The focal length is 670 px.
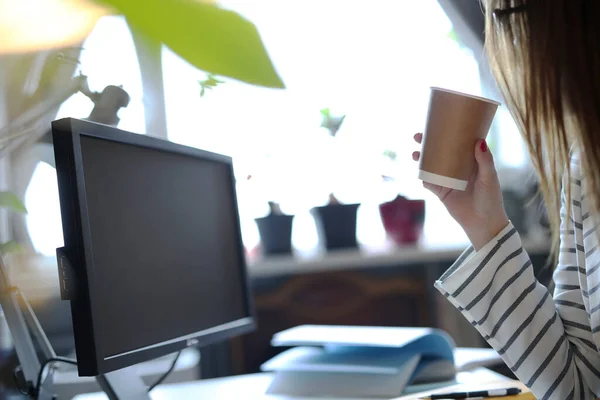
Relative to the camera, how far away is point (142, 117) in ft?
3.81

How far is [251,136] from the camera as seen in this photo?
6.78 feet

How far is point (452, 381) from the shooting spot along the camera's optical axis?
1117 millimetres

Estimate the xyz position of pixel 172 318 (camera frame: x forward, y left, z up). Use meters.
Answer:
(0.87, 0.17, -0.16)

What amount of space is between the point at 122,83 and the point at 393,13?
1495mm

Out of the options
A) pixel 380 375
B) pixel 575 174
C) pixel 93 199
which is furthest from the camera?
pixel 380 375

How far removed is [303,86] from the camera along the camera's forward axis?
2.13 meters

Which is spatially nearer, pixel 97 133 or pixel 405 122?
pixel 97 133

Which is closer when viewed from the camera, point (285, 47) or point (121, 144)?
point (121, 144)

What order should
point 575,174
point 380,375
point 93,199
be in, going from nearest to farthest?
point 93,199
point 575,174
point 380,375

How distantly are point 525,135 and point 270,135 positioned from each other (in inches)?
51.7

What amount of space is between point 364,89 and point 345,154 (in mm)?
231

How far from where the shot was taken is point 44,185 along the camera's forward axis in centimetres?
103

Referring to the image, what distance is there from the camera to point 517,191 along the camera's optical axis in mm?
2129

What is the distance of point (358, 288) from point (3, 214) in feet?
3.71

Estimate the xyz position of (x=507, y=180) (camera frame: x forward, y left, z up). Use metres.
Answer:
(2.20, -0.69, 0.06)

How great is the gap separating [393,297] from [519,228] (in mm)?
488

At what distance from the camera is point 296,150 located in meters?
2.11

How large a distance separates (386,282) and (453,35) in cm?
85

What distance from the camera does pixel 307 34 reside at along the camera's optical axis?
2137 mm

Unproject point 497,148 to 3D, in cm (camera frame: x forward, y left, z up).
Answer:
(229, -68, 18)

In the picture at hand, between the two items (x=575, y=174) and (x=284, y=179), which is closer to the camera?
(x=575, y=174)

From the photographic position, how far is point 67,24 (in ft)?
0.68
